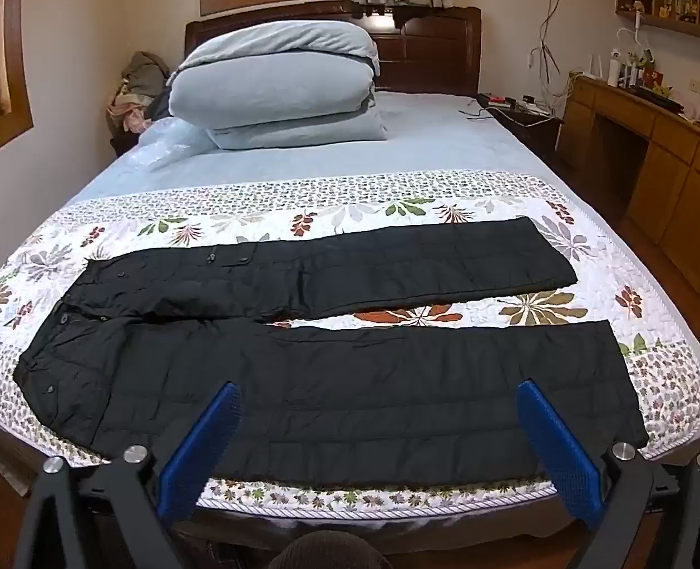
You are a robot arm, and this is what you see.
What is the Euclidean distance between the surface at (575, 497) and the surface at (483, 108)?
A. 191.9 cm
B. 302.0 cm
A
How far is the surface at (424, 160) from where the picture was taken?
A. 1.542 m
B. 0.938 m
B
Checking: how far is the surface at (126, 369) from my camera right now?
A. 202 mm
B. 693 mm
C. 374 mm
C
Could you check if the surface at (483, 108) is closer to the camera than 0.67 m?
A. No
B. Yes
A
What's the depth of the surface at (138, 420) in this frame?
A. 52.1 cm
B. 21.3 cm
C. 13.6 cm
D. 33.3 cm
D
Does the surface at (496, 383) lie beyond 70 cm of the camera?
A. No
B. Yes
A
